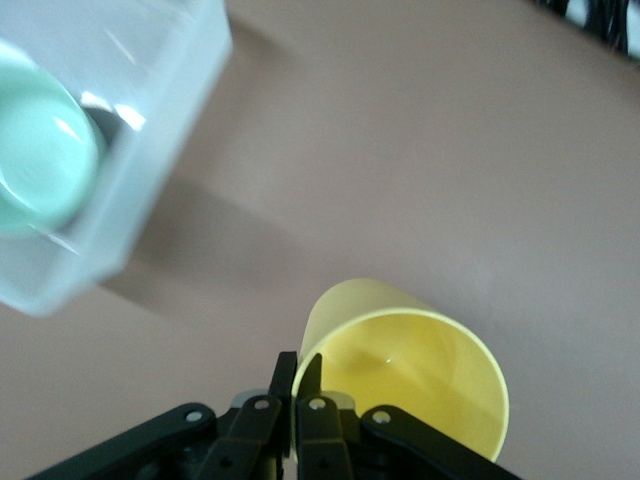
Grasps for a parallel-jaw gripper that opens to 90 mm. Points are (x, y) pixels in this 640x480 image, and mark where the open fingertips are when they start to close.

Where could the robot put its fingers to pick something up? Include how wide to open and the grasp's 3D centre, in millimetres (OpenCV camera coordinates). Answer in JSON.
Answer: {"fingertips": [[51, 110], [118, 115]], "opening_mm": 52, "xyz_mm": [-189, -104, 306]}

